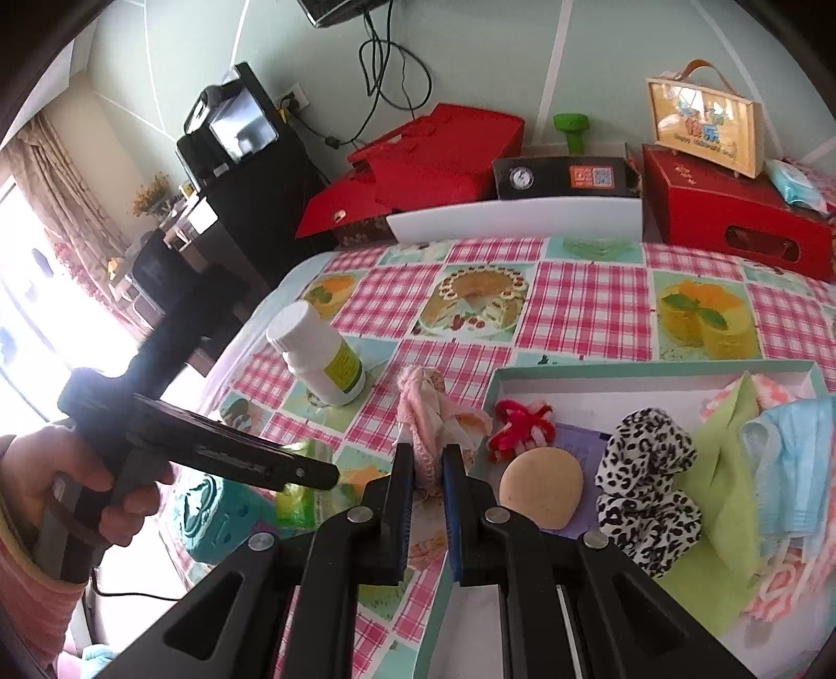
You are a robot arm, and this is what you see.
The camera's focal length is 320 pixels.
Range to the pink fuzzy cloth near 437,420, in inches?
4.6 in

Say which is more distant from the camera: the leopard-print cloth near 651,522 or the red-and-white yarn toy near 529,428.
The red-and-white yarn toy

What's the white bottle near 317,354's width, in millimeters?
56 mm

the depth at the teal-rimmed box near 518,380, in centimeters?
23.3 cm

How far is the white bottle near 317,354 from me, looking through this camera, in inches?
10.6 in

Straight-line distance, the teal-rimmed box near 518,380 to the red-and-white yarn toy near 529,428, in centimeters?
4.5 cm

